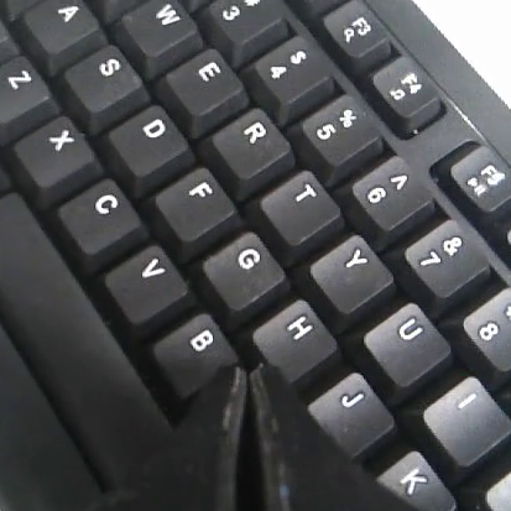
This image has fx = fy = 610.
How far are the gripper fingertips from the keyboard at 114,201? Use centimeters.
around 6.0 cm
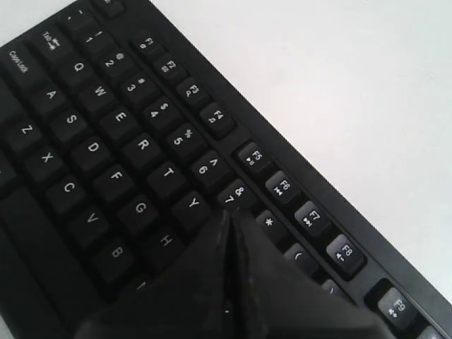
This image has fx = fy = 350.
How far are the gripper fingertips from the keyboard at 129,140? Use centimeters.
around 8.1 cm
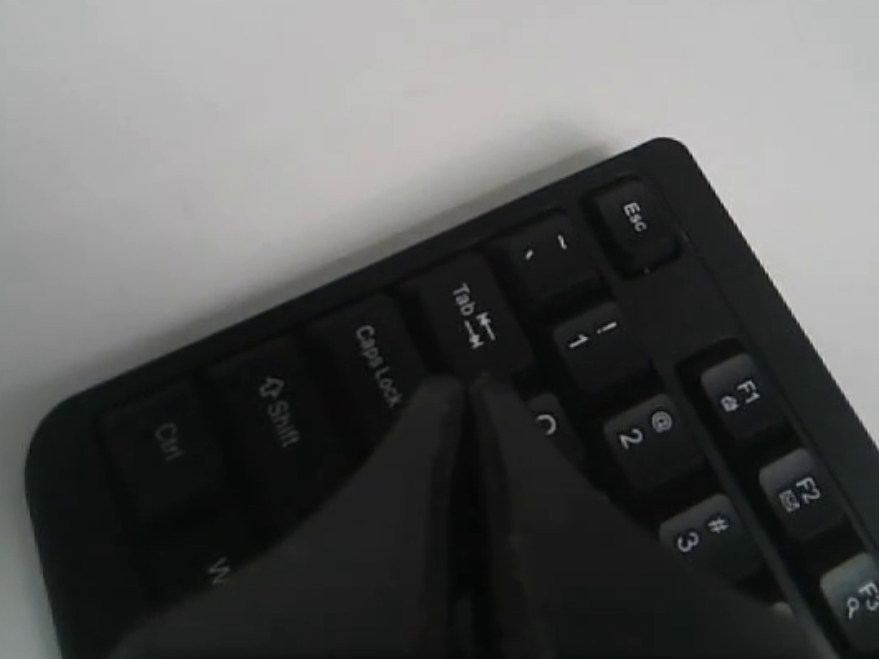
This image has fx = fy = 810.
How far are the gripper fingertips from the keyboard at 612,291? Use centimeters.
around 5.3 cm
